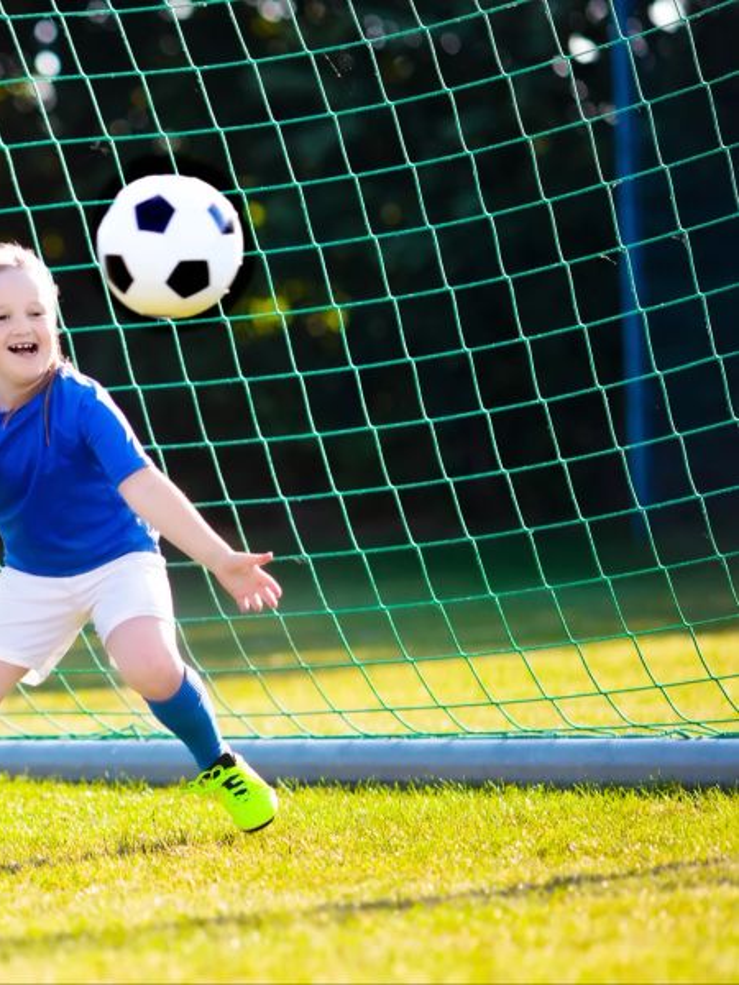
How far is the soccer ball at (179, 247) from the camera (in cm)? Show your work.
Edge pixels: (95, 247), (244, 247)
Actual size ~ 30.7 cm
Apparent size = 244 - 95 = 149 px
Focal length ~ 3610 px
Distance from the camera = focal length * actual size / apparent size = 3610 * 30.7 / 149 = 743.8 cm
